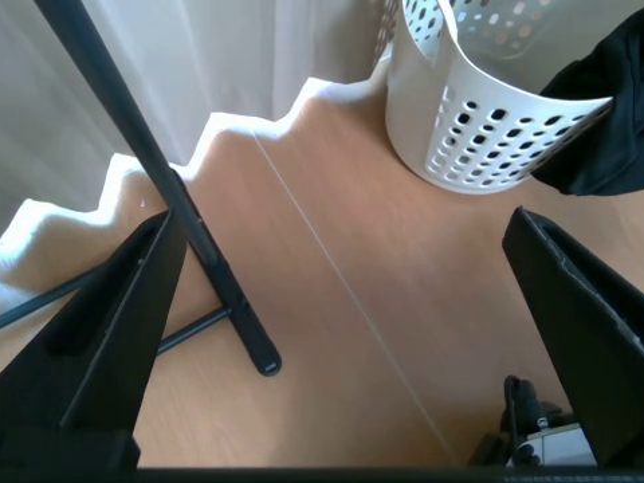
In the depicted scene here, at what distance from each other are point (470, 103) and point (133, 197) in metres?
0.58

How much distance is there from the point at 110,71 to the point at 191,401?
20.86 inches

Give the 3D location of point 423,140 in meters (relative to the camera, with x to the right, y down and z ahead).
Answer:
(0.161, -0.163, 0.709)

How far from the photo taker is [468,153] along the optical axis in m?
0.66

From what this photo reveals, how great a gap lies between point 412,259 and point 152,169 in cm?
49.7

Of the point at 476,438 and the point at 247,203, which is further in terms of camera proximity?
the point at 247,203

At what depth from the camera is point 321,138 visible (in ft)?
2.80

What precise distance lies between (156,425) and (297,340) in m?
0.25

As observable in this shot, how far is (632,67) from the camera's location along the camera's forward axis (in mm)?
524

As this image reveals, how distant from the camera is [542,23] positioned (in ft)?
2.66

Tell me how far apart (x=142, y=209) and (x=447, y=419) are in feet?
2.04

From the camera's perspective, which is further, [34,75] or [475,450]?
[475,450]

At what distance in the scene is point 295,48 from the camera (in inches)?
28.14

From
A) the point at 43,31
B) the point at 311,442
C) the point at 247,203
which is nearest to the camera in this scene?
the point at 43,31

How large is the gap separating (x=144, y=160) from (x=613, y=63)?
0.55 meters

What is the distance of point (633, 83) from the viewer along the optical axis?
1.706ft

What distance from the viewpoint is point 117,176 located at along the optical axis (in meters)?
0.79

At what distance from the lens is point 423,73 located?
1.935ft

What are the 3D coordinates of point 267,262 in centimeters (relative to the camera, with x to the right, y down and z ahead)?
(-9.4, 3.5, 76.2)

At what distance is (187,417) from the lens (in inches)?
26.39

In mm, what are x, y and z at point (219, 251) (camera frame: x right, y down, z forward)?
(-175, 16, 748)

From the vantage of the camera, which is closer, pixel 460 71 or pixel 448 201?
pixel 460 71

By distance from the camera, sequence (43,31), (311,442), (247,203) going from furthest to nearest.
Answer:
(247,203), (311,442), (43,31)
